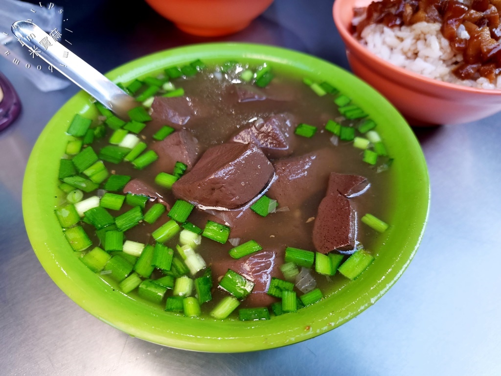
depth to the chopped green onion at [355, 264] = 146 millimeters
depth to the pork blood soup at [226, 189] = 159 millimeters
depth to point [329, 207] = 161 millimeters
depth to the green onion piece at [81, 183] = 165 millimeters
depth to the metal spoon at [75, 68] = 186 millimeters
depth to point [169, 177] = 173 millimeters
